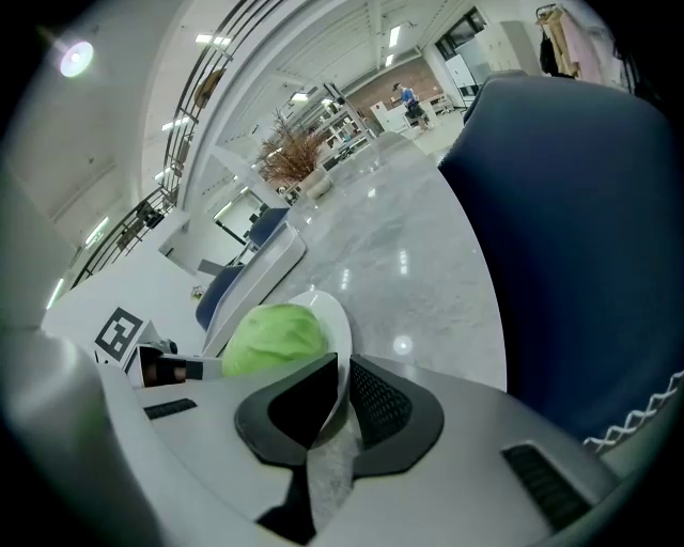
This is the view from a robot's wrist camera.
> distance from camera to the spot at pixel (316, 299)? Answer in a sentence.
The estimated depth of the spot at pixel (316, 299) from the camera is 152 millimetres.
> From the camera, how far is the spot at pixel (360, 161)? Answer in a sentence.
From the viewpoint of this photo, the spot at pixel (360, 161) is 500 millimetres away.
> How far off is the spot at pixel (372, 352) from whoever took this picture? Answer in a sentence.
The spot at pixel (372, 352) sits 112 millimetres from the camera.
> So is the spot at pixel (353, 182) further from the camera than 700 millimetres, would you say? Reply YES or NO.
NO.
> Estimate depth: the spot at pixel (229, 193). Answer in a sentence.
Relative to the camera, the spot at pixel (229, 193) sits at a depth of 4742 millimetres.
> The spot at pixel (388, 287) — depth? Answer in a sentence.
The camera's distance to the spot at pixel (388, 287) comes out to 136 millimetres.
